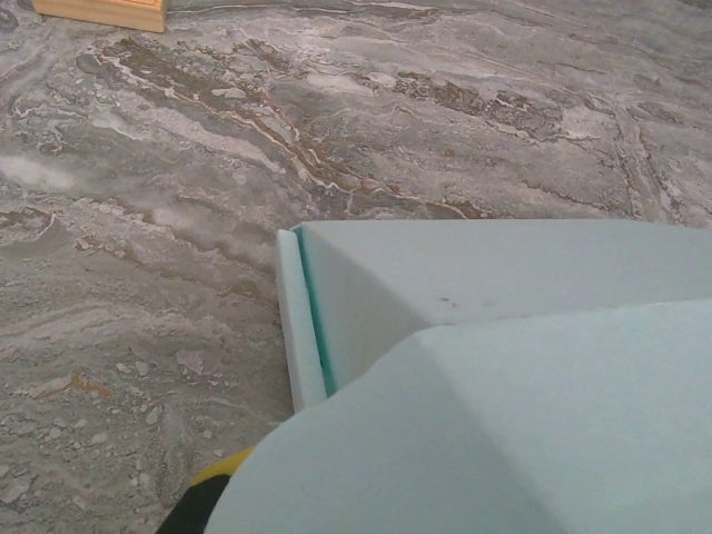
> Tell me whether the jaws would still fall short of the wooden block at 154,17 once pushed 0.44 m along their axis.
nope
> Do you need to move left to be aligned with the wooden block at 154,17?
yep
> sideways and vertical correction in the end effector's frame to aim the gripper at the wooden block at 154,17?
left by 0.113 m, up by 0.093 m
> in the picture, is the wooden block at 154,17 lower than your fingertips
nope
